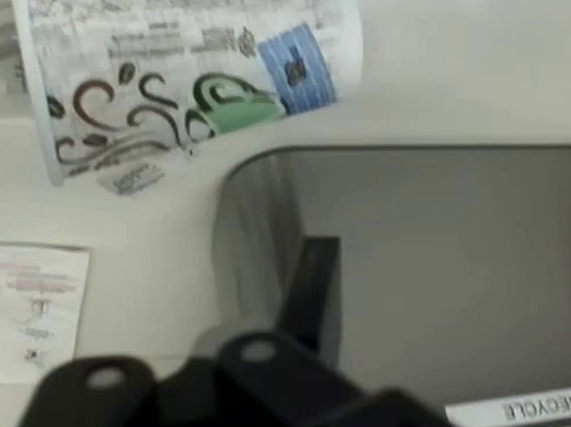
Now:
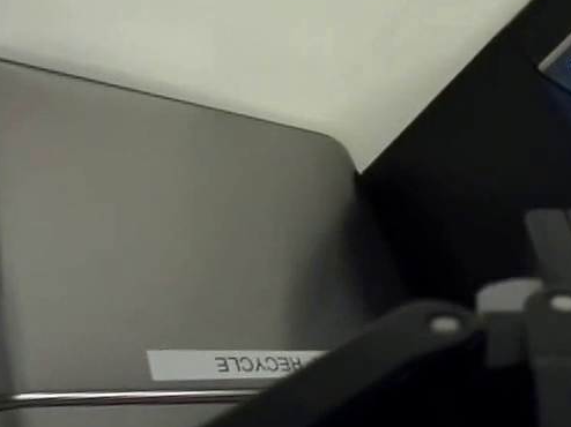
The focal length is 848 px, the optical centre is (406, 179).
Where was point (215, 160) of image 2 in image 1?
[488, 201]
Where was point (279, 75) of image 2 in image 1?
[537, 108]
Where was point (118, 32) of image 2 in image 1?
[391, 107]
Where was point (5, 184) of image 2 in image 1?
hidden
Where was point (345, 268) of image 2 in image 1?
out of view
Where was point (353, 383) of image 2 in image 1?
on the gripper
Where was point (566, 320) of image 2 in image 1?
on the gripper
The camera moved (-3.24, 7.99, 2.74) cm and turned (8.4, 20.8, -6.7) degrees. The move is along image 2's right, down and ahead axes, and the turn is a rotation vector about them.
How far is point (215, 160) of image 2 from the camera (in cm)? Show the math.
In image 1: (488, 201)
Lens distortion: small
Without the rotation = (488, 201) rotated by (-8.4, -20.8, 6.7) degrees = (162, 322)
Parallax in y = 322 - 160 = 162 px
Pixels from centre = 322 - 179 = 143 px
Depth = (focal length × move down - pixels from centre × move ahead) / parallax = (848 × 7.99 - 143 × 2.74) / 162 = (6775.52 - 391.82) / 162 = 6383.7 / 162 = 39.4 cm
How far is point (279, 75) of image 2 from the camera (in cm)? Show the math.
In image 1: (537, 108)
Lens distortion: small
Without the rotation = (537, 108) rotated by (-8.4, -20.8, 6.7) degrees = (226, 231)
Parallax in y = 231 - 75 = 156 px
Pixels from centre = 231 - 179 = 52 px
Depth = (focal length × move down - pixels from centre × move ahead) / parallax = (848 × 7.99 - 52 × 2.74) / 156 = (6775.52 - 142.48) / 156 = 6633.04 / 156 = 42.5 cm
